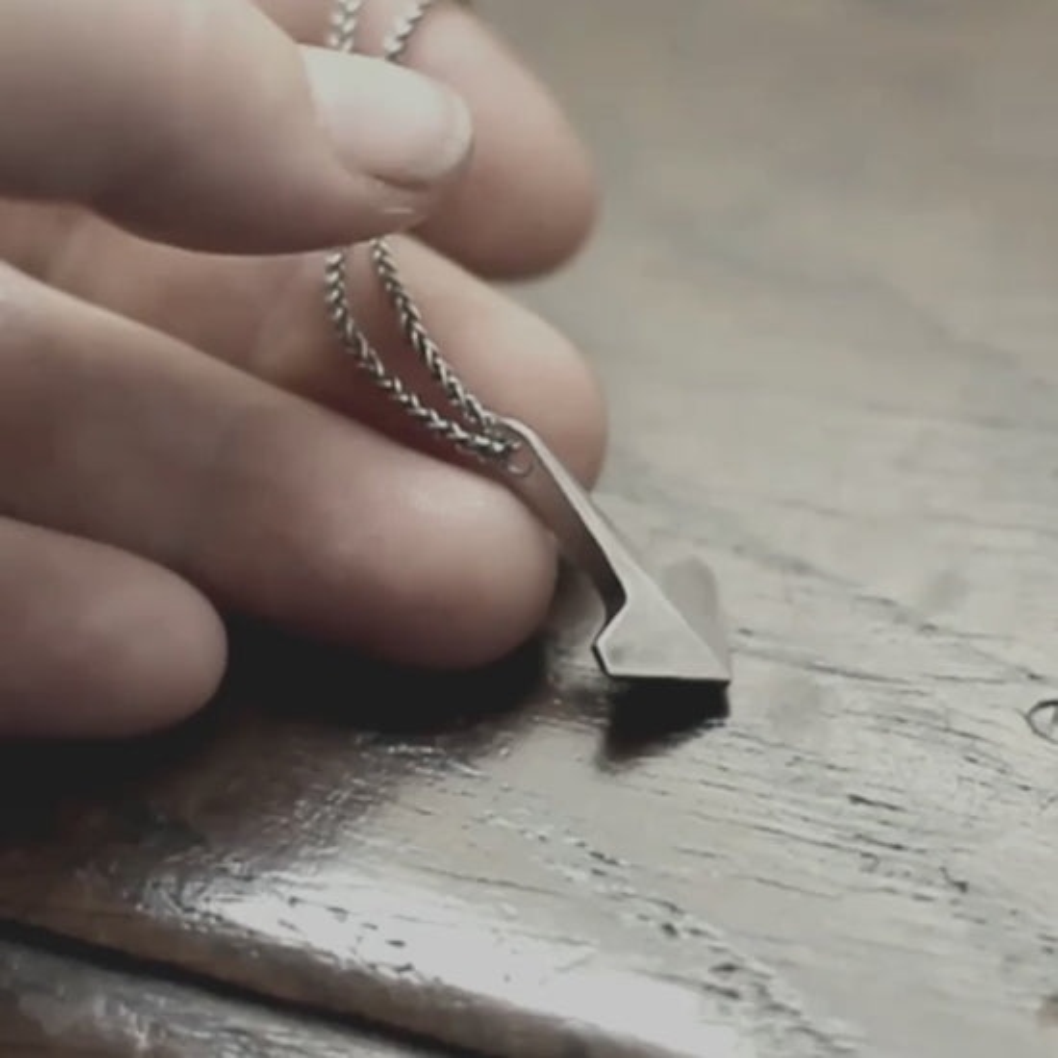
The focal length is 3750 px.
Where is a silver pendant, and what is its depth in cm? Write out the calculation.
Pixel: (624, 581)
Opposite edges: (501, 420), (722, 685)
Span in the image = sqrt((722 - 501)^2 + (685 - 420)^2) = 345 px
Actual span ≈ 2.8 cm
Depth = focal length * actual span / span in the image = 3750 * 2.8 / 345 = 30.4 cm
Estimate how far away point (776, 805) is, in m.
0.29
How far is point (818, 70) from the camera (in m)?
0.38
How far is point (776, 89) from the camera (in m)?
0.37
